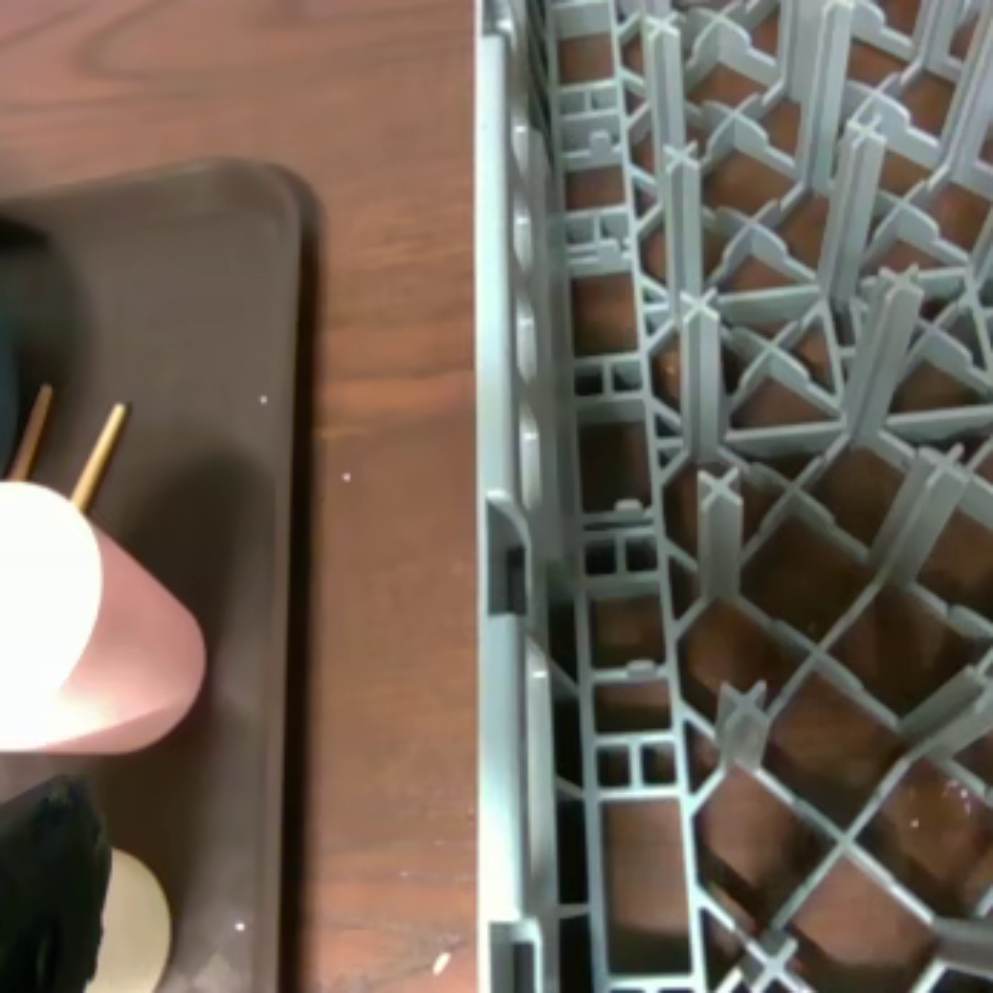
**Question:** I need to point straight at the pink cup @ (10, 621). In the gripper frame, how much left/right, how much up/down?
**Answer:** Left by 0.147 m; down by 0.062 m.

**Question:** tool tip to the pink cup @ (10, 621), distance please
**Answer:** 0.216 m.

